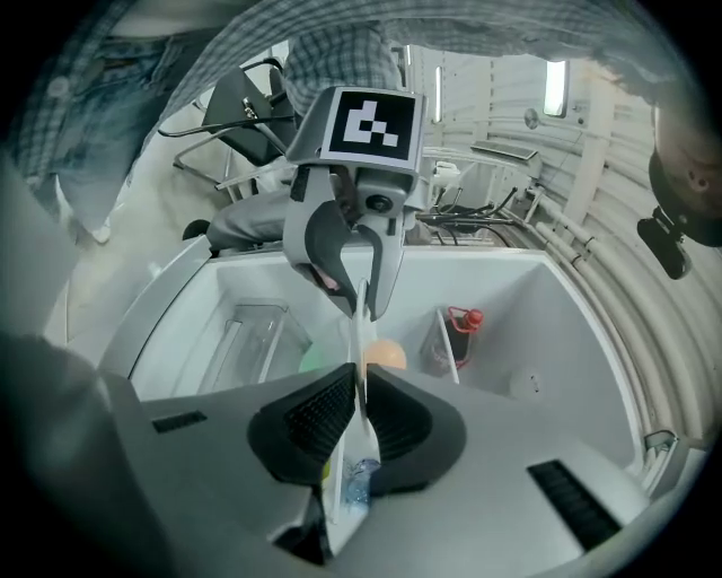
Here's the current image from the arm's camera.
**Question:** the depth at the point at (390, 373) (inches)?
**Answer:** Somewhere near 3.6 inches.

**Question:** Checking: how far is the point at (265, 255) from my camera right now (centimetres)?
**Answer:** 33.1 centimetres.

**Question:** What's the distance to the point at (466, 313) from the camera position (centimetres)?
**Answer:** It's roughly 32.6 centimetres from the lens.

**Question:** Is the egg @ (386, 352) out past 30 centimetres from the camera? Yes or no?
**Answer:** no

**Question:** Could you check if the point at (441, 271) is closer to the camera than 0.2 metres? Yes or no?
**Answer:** no

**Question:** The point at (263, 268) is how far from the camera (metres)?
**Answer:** Close to 0.330 metres.

